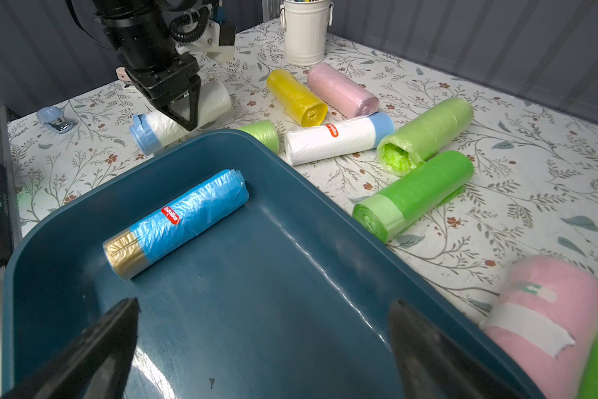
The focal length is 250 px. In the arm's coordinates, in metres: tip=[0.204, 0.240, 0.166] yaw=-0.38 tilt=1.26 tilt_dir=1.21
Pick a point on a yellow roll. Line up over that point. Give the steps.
Yellow roll: at (304, 107)
Spot straight below the gripper: (276, 385)
Offset right in the picture: about 0.051 m
Offset up in the picture: about 0.310 m
Picture right, in the arm's axes = (cos(yaw), sin(yaw)) = (cos(-0.38), sin(-0.38)) = (0.929, -0.371)
Picture up, in the arm's axes = (-sin(yaw), cos(yaw)) = (0.371, 0.929)
Move = offset right * picture right + offset up * picture up = 0.051 * (0.929, -0.371) + 0.310 * (0.371, 0.929) = (0.162, 0.269) m
Goal = tip + move = (0.204, 0.240) + (0.162, 0.269) = (0.366, 0.509) m
Distance to move = sqrt(0.162^2 + 0.269^2) = 0.314 m
Already lined up (within 0.02 m)? 0.314 >= 0.02, so no
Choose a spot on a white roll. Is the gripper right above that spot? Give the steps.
White roll: at (354, 135)
Spot straight below the gripper: (276, 385)
Offset right in the picture: about 0.112 m
Offset up in the picture: about 0.243 m
Picture right, in the arm's axes = (cos(yaw), sin(yaw)) = (cos(-0.38), sin(-0.38)) = (0.929, -0.371)
Picture up, in the arm's axes = (-sin(yaw), cos(yaw)) = (0.371, 0.929)
Move = offset right * picture right + offset up * picture up = 0.112 * (0.929, -0.371) + 0.243 * (0.371, 0.929) = (0.194, 0.184) m
Goal = tip + move = (0.204, 0.240) + (0.194, 0.184) = (0.398, 0.424) m
Distance to move = sqrt(0.194^2 + 0.184^2) = 0.267 m
Lined up (within 0.02 m)? 0.267 >= 0.02, so no
